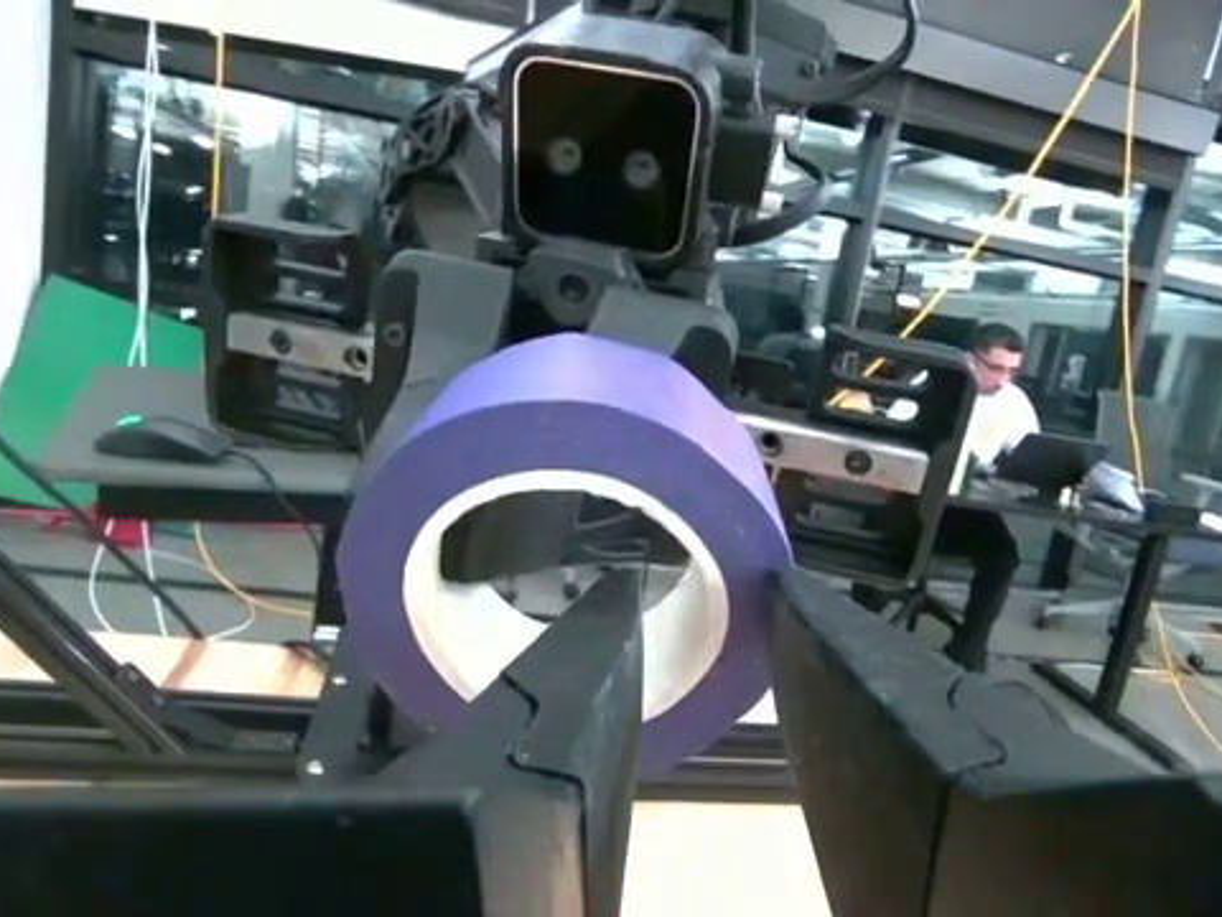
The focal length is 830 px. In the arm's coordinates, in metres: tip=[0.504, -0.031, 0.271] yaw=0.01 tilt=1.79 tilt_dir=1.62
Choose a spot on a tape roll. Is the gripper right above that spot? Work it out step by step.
Tape roll: at (579, 416)
Spot straight below the gripper: (715, 600)
Offset right in the picture ≈ -0.021 m
Offset up in the picture ≈ -0.010 m (measured parallel to the ground, though from here the point appears above the landing spot)
Picture right, in the arm's axes = (cos(yaw), sin(yaw)) = (cos(0.01), sin(0.01)) = (1.000, 0.010)
Picture up, in the arm's axes = (-sin(yaw), cos(yaw)) = (-0.010, 1.000)
Move = offset right × picture right + offset up × picture up = -0.021 × (1.000, 0.010) + (-0.010) × (-0.010, 1.000) = (-0.021, -0.010) m
Target = tip + move = (0.504, -0.031) + (-0.021, -0.010) = (0.483, -0.041) m
Distance to move = √((-0.021)² + (-0.010)²) = 0.023 m
Lined up (within 0.02 m)? 0.023 ≥ 0.02, so no
